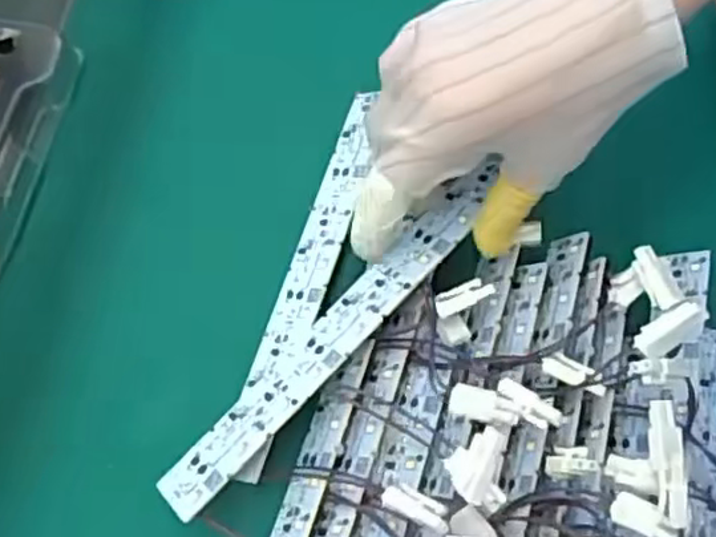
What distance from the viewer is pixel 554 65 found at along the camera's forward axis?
27.7cm

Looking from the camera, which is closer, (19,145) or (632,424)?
(632,424)

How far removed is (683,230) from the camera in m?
0.42

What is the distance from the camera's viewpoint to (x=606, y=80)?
281 mm

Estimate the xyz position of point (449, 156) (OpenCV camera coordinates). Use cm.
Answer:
(3.3, -4.1, 29.6)

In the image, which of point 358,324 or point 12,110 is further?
point 12,110

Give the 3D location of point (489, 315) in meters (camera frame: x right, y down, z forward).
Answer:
(0.056, 0.020, 0.346)

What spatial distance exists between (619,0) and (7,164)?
0.28 meters

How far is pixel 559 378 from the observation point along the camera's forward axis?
0.32 meters

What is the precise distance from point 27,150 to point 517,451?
0.873ft

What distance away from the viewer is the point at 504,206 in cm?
32.5

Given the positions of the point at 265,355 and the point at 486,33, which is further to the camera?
the point at 265,355

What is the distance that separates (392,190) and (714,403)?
161mm

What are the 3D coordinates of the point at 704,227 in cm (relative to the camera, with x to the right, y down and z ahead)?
(17.8, -2.1, 41.6)

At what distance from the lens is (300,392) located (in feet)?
1.05

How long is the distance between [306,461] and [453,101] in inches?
6.05

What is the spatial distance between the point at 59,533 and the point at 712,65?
1.193ft

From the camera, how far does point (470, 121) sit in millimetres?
285

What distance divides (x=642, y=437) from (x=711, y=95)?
179 millimetres

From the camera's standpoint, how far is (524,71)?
0.917 feet

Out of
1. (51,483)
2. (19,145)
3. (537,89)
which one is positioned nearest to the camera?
(537,89)

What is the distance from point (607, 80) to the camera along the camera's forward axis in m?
0.28

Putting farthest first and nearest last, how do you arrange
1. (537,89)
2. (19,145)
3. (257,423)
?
(19,145), (257,423), (537,89)
